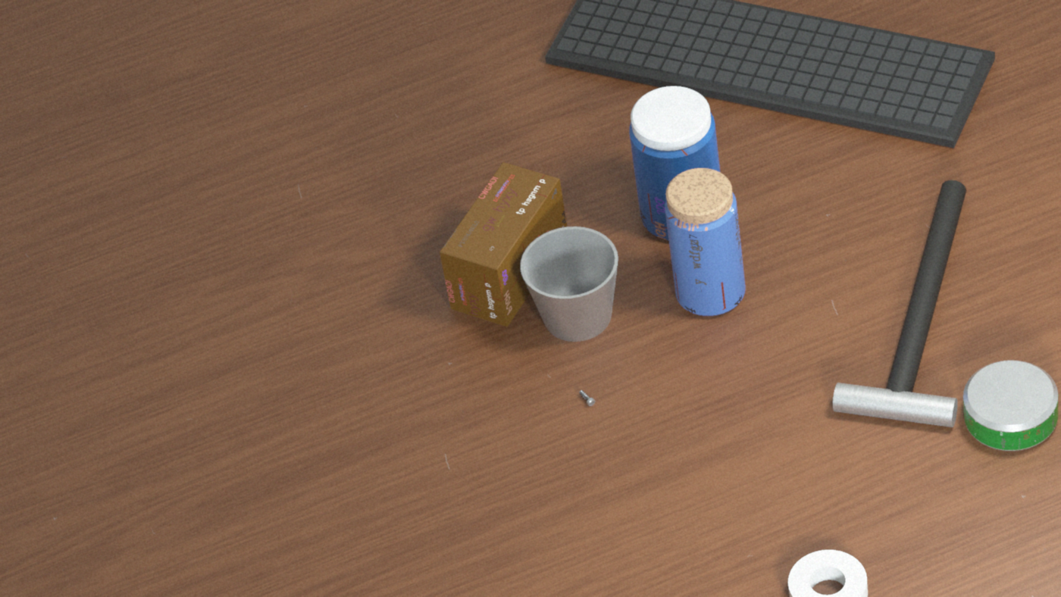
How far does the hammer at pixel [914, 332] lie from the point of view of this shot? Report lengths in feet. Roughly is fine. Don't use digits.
eleven feet
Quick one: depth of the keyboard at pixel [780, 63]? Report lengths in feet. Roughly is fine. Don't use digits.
twelve feet
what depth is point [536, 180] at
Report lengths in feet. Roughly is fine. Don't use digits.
eleven feet
